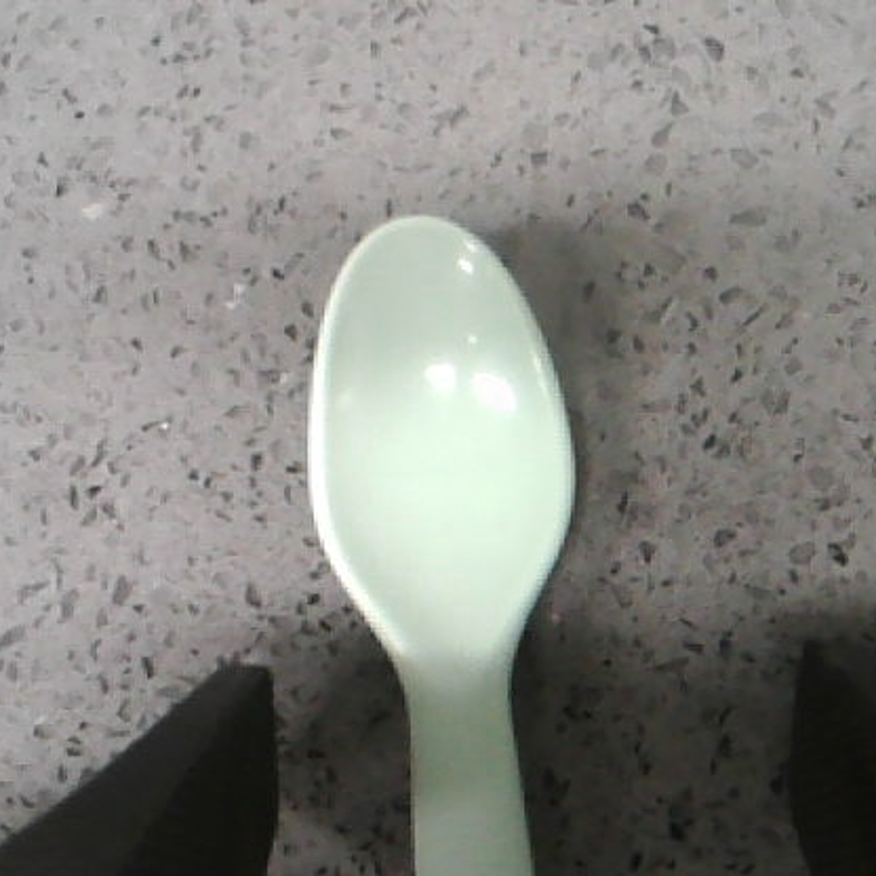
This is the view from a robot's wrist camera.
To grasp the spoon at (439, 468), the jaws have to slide left.
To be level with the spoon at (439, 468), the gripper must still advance 2.1 centimeters.
